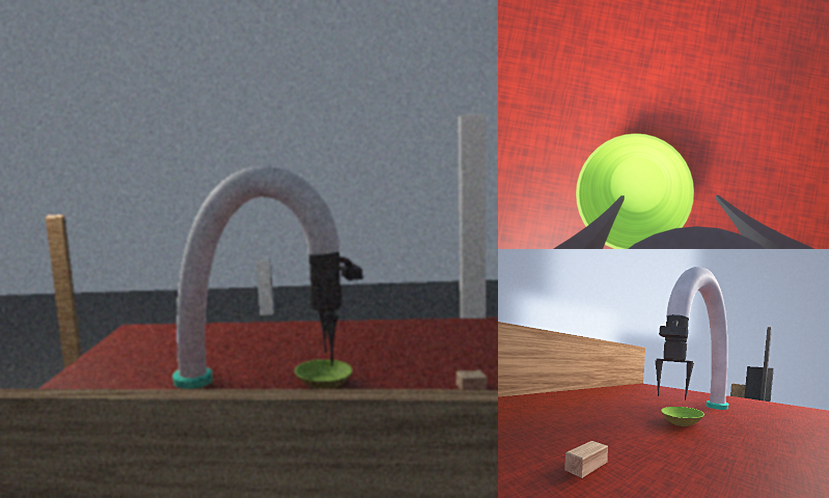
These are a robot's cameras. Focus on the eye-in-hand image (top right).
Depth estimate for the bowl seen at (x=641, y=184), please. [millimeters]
227 mm.
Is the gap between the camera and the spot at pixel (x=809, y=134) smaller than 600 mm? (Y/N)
Y.
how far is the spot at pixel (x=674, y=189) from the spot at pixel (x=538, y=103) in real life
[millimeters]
194 mm.
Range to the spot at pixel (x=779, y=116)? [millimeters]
239 mm.
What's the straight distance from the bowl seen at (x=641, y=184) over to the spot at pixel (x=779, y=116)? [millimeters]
193 mm.
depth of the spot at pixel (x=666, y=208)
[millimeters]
220 mm.
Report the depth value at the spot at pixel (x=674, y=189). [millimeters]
221 mm.
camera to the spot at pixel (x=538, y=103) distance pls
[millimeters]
229 mm.
